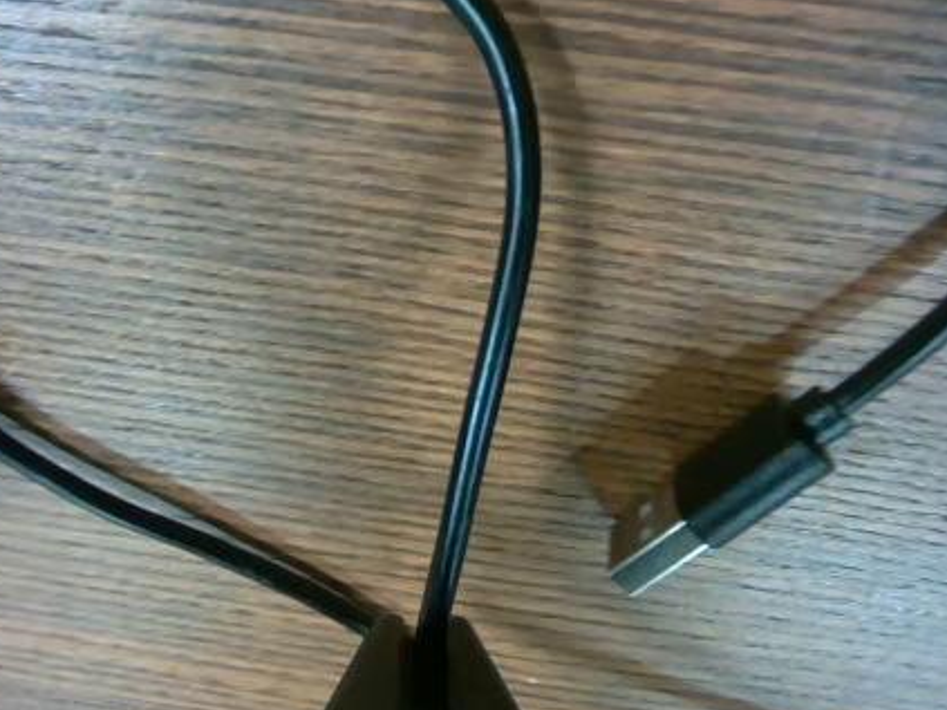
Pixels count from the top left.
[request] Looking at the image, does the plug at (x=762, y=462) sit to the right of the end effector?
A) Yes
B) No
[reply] A
